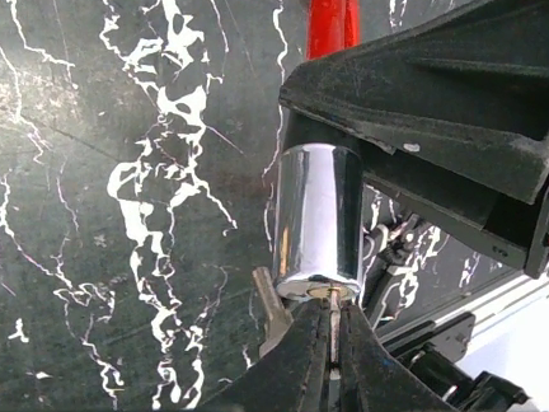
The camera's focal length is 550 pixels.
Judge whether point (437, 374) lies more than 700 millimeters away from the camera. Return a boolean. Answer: False
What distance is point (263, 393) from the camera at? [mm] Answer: 83 millimeters
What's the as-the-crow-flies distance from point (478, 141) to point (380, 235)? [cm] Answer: 32.5 centimeters
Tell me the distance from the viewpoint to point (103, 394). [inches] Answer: 14.0 inches
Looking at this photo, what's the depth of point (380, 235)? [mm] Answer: 441 millimeters
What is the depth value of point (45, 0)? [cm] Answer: 25.0 centimeters
